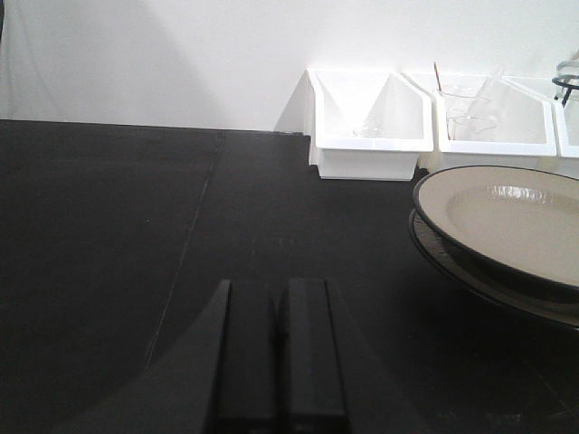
far object point (286, 209) vs point (159, 64): point (159, 64)
measured depth of point (220, 352): 3.3 in
point (412, 338) ↔ point (300, 360) distance: 11.8 in
relative depth point (276, 94) wrt point (190, 404): 28.2 in
lens-to-point (412, 338) distance: 13.9 in
distance camera to point (300, 360): 3.2 in
straight-line distance point (276, 94) to point (190, 404): 29.4 in
point (286, 209)–point (159, 64) distance: 15.2 in
